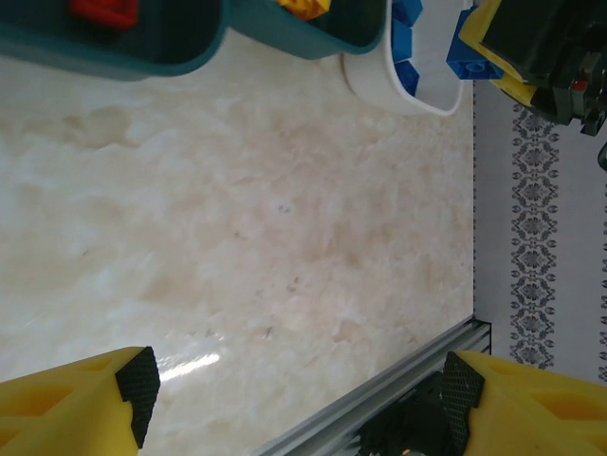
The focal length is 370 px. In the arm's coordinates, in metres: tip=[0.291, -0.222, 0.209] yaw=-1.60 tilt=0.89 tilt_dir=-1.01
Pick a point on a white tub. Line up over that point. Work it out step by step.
White tub: pixel (372, 76)
Spot straight below the gripper: (77, 282)
Gap right in the picture ~ 0.242 m
Gap up in the picture ~ 0.182 m
Picture right, in the arm's axes = (cos(yaw), sin(yaw)) = (cos(-1.60), sin(-1.60)) = (-0.029, -1.000)
Picture up, in the arm's axes = (-sin(yaw), cos(yaw)) = (1.000, -0.029)
Move = gap right * picture right + gap up * picture up = 0.242 * (-0.029, -1.000) + 0.182 * (1.000, -0.029) = (0.175, -0.247) m
Target = tip + move = (0.291, -0.222) + (0.175, -0.247) = (0.466, -0.469) m
Distance to move = sqrt(0.175**2 + (-0.247)**2) = 0.303 m
Lined up before moving (within 0.02 m)? 0.303 >= 0.02, so no
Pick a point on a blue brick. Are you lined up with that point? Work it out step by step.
Blue brick: pixel (401, 32)
Spot straight below the gripper: (77, 282)
Gap right in the picture ~ 0.301 m
Gap up in the picture ~ 0.248 m
Picture right, in the arm's axes = (cos(yaw), sin(yaw)) = (cos(-1.60), sin(-1.60)) = (-0.029, -1.000)
Picture up, in the arm's axes = (-sin(yaw), cos(yaw)) = (1.000, -0.029)
Move = gap right * picture right + gap up * picture up = 0.301 * (-0.029, -1.000) + 0.248 * (1.000, -0.029) = (0.239, -0.308) m
Target = tip + move = (0.291, -0.222) + (0.239, -0.308) = (0.530, -0.530) m
Distance to move = sqrt(0.239**2 + (-0.308)**2) = 0.390 m
Lined up (within 0.02 m)? 0.390 >= 0.02, so no
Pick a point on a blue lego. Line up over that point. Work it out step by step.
Blue lego: pixel (408, 75)
Spot straight below the gripper: (77, 282)
Gap right in the picture ~ 0.335 m
Gap up in the picture ~ 0.214 m
Picture right, in the arm's axes = (cos(yaw), sin(yaw)) = (cos(-1.60), sin(-1.60)) = (-0.029, -1.000)
Picture up, in the arm's axes = (-sin(yaw), cos(yaw)) = (1.000, -0.029)
Move = gap right * picture right + gap up * picture up = 0.335 * (-0.029, -1.000) + 0.214 * (1.000, -0.029) = (0.204, -0.341) m
Target = tip + move = (0.291, -0.222) + (0.204, -0.341) = (0.495, -0.563) m
Distance to move = sqrt(0.204**2 + (-0.341)**2) = 0.397 m
Lined up before moving (within 0.02 m)? 0.397 >= 0.02, so no
